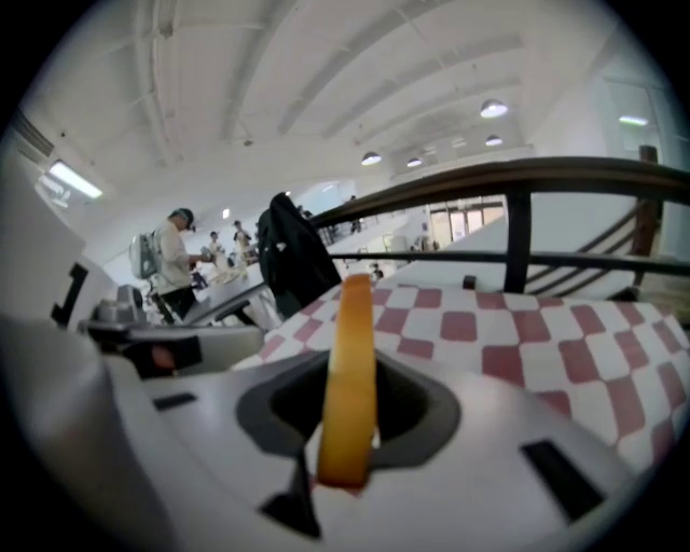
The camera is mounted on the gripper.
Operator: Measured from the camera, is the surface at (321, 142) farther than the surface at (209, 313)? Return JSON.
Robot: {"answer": true}
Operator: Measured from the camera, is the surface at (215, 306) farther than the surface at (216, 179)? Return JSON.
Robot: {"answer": false}
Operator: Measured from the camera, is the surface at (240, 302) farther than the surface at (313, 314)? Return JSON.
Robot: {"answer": true}
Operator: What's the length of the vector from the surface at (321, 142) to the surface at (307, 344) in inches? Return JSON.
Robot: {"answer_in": 199.4}
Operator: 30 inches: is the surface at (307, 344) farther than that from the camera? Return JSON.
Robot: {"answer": false}
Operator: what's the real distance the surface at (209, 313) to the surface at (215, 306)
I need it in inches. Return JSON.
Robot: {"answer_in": 2.0}
